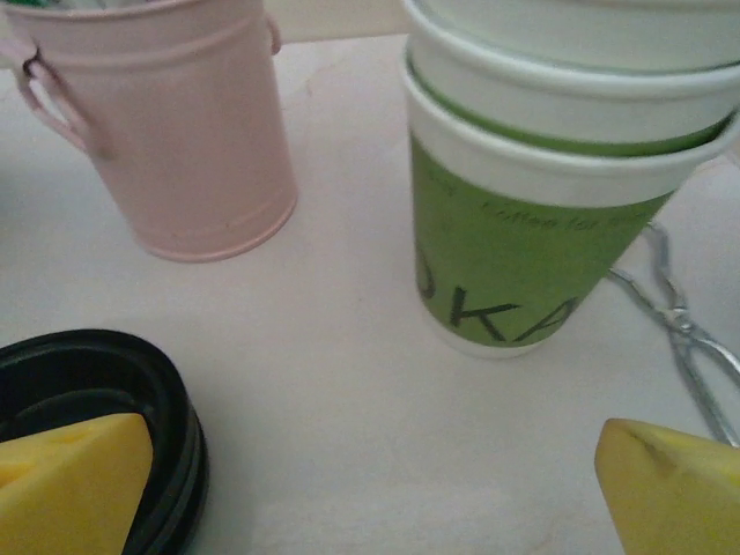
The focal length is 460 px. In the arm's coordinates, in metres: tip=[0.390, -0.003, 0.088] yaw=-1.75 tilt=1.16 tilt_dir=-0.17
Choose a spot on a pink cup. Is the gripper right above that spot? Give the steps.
Pink cup: at (163, 87)
Where the gripper would land: (374, 520)
Error right in the picture ≈ -0.072 m
Error up in the picture ≈ 0.114 m
Picture right, in the arm's axes = (cos(yaw), sin(yaw)) = (cos(-1.75), sin(-1.75)) = (-0.178, -0.984)
Picture up, in the arm's axes = (-sin(yaw), cos(yaw)) = (0.984, -0.178)
Move = error right × picture right + error up × picture up = -0.072 × (-0.178, -0.984) + 0.114 × (0.984, -0.178) = (0.125, 0.051) m
New position = tip + move = (0.390, -0.003) + (0.125, 0.051) = (0.515, 0.048) m
Length of the move = √(0.125² + 0.051²) = 0.135 m
Lined up (within 0.02 m)? 0.135 ≥ 0.02, so no
